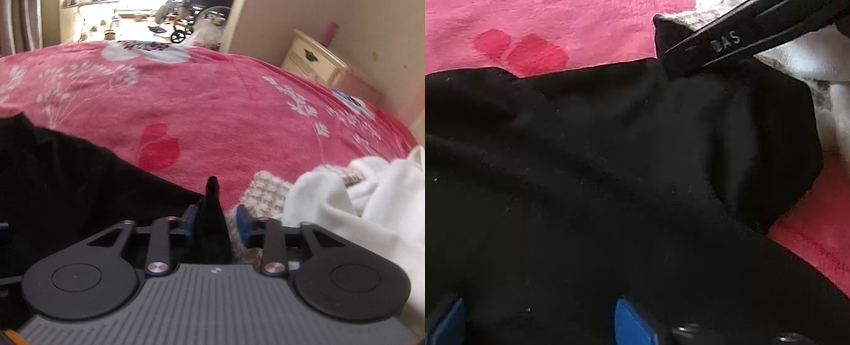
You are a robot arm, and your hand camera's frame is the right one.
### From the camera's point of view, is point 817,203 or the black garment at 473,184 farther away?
point 817,203

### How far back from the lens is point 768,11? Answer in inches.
about 7.2 inches

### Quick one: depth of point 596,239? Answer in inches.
about 6.9 inches

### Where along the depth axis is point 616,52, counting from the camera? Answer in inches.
about 12.7 inches

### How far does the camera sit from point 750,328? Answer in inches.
about 6.2 inches

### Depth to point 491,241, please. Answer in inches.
about 6.5 inches

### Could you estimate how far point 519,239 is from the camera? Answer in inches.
about 6.7 inches

